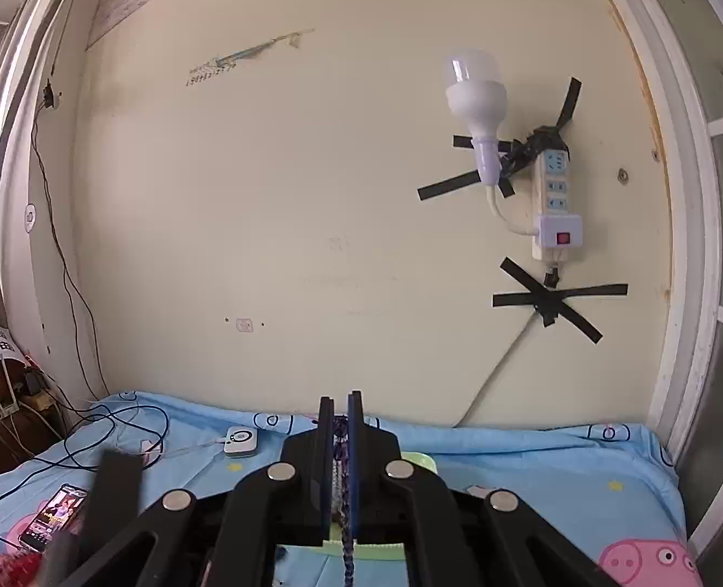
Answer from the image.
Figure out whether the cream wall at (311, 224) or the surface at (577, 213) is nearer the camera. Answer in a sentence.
In the comparison between the surface at (577, 213) and the cream wall at (311, 224), the closer to the camera is the surface at (577, 213).

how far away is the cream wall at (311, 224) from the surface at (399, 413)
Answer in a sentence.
Measured point to point, the surface at (399, 413) and the cream wall at (311, 224) are 340 mm apart.

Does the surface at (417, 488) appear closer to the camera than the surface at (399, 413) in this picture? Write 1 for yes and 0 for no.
1

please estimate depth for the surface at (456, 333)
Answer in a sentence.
The z-distance from the camera to the surface at (456, 333) is 488 mm.

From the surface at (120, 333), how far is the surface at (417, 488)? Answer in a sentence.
Going straight from the surface at (120, 333) to the surface at (417, 488) covers 866 mm.

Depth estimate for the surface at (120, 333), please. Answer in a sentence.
The picture puts the surface at (120, 333) at a depth of 676 mm.

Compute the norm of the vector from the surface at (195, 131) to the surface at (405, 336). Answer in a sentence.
The surface at (195, 131) and the surface at (405, 336) are 543 mm apart.

